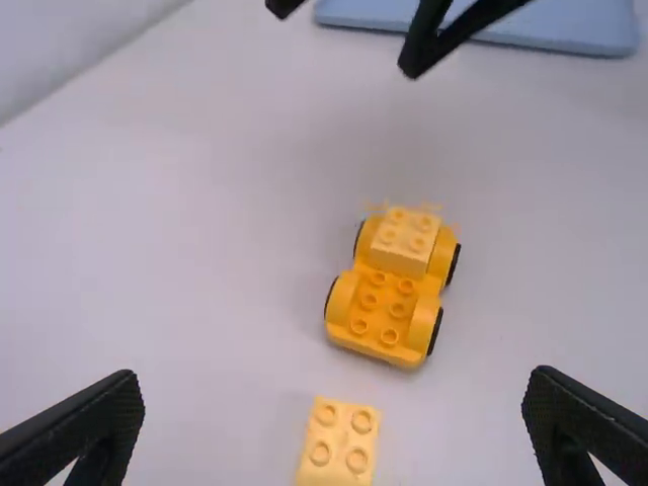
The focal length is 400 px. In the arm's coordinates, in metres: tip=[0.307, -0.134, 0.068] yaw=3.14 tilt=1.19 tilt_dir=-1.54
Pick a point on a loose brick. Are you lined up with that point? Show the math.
Loose brick: pixel (338, 447)
Spot straight below the gripper: (355, 472)
Error right in the image ~ -0.007 m
Error up in the image ~ 0.011 m
Image right, in the arm's axes = (cos(yaw), sin(yaw)) = (cos(3.14), sin(3.14)) = (-1.000, 0.002)
Image up, in the arm's axes = (-sin(yaw), cos(yaw)) = (-0.002, -1.000)
Move = error right * image right + error up * image up = -0.007 * (-1.000, 0.002) + 0.011 * (-0.002, -1.000) = (0.007, -0.011) m
Goal = tip + move = (0.307, -0.134) + (0.007, -0.011) = (0.314, -0.145) m
Length of the move = sqrt(0.007**2 + (-0.011)**2) = 0.013 m
Lined up (within 0.02 m)? 0.013 < 0.02, so yes
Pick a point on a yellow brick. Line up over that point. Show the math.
Yellow brick: pixel (406, 241)
Spot straight below the gripper: (355, 472)
Error right in the image ~ 0.033 m
Error up in the image ~ 0.107 m
Image right, in the arm's axes = (cos(yaw), sin(yaw)) = (cos(3.14), sin(3.14)) = (-1.000, 0.002)
Image up, in the arm's axes = (-sin(yaw), cos(yaw)) = (-0.002, -1.000)
Move = error right * image right + error up * image up = 0.033 * (-1.000, 0.002) + 0.107 * (-0.002, -1.000) = (-0.033, -0.107) m
Goal = tip + move = (0.307, -0.134) + (-0.033, -0.107) = (0.274, -0.241) m
Length of the move = sqrt((-0.033)**2 + (-0.107)**2) = 0.112 m
Already lined up (within 0.02 m)? 0.112 >= 0.02, so no
